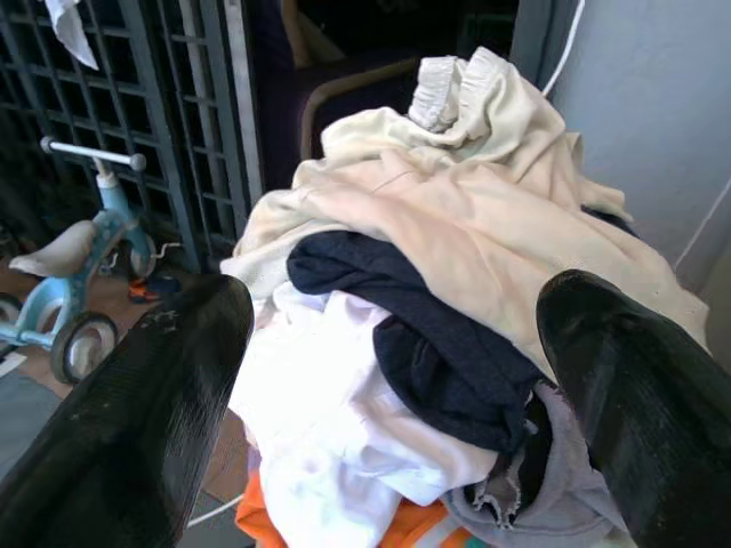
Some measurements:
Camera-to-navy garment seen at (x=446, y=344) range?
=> I'd say 23.4 cm.
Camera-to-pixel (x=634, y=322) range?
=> I'd say 7.5 cm.
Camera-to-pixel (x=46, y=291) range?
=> I'd say 103.6 cm.
